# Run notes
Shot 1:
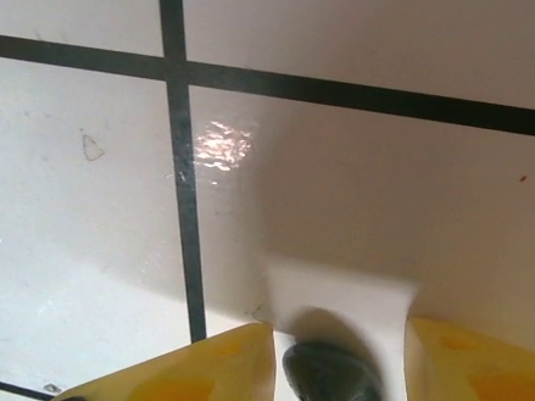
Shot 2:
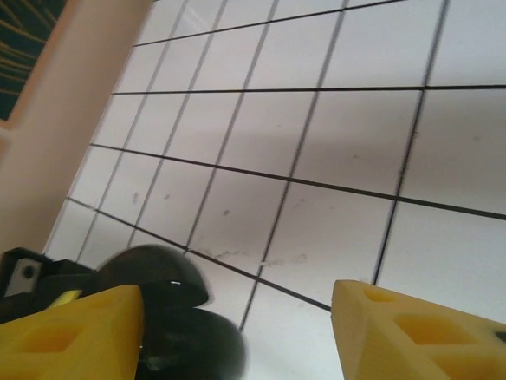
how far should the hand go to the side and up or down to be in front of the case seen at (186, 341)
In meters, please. left 0.013 meters, down 0.007 meters
